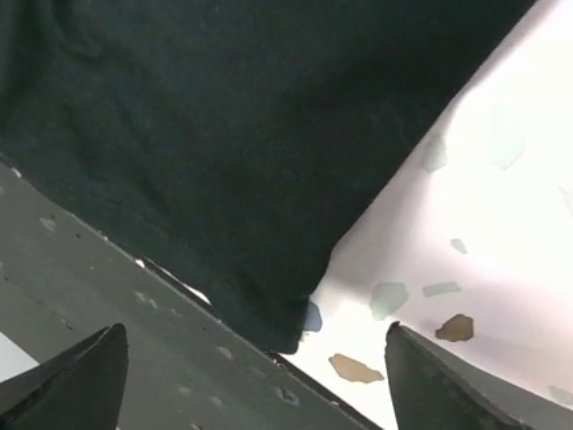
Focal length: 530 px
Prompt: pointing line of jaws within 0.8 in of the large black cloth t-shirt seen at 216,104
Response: No

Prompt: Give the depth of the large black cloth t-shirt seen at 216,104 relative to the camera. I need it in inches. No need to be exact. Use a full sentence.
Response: The photo places the large black cloth t-shirt seen at 216,104 at a depth of 6 in.

